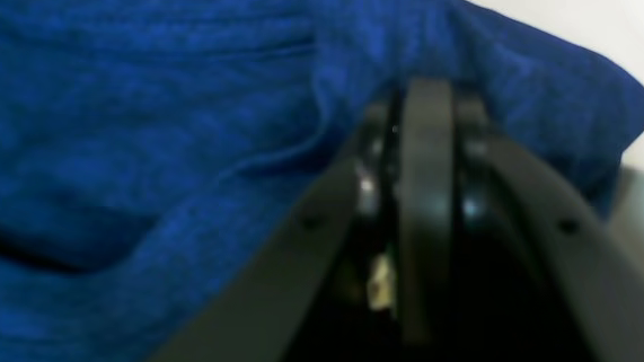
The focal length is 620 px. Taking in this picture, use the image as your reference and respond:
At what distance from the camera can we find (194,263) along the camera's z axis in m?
0.144

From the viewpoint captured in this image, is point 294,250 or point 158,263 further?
point 158,263

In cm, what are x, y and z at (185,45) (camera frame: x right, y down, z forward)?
(-3.0, -3.1, 14.9)

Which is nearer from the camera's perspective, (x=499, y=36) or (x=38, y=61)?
(x=499, y=36)

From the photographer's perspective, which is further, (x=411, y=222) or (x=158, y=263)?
(x=158, y=263)

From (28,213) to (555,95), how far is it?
13.0 cm

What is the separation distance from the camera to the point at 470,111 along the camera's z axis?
104 millimetres

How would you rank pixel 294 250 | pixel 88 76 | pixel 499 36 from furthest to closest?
pixel 88 76 > pixel 499 36 > pixel 294 250

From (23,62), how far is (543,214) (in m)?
0.139

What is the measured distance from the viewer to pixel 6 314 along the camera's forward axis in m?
0.168

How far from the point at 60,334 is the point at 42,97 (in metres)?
0.058

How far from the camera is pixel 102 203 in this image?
0.159m

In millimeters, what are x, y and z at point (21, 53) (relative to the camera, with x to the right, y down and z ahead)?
(-72, -32, 169)

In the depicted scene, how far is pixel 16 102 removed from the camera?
0.170 m

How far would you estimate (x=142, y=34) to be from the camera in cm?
15.2

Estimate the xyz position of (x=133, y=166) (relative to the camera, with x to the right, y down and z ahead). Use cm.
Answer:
(-4.2, -0.3, 15.5)

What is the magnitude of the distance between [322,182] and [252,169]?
0.152 ft

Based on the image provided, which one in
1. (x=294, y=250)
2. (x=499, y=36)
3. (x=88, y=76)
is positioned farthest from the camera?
(x=88, y=76)

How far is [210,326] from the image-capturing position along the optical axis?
0.231 feet

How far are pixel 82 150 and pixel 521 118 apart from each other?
0.105 m

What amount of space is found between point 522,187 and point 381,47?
0.053 metres

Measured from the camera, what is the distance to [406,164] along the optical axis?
9.3 centimetres

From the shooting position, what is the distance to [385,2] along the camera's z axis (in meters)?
0.130
